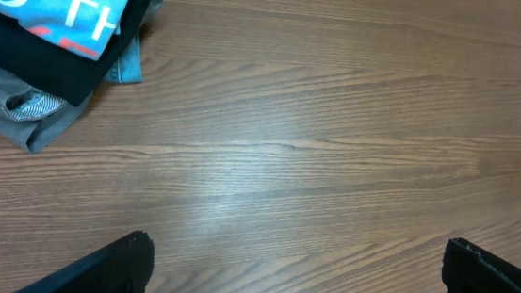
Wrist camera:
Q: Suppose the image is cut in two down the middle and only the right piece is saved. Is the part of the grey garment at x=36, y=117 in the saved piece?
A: no
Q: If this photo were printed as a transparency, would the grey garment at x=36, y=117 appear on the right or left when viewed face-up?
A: left
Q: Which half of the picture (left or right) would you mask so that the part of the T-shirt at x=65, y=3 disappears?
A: left
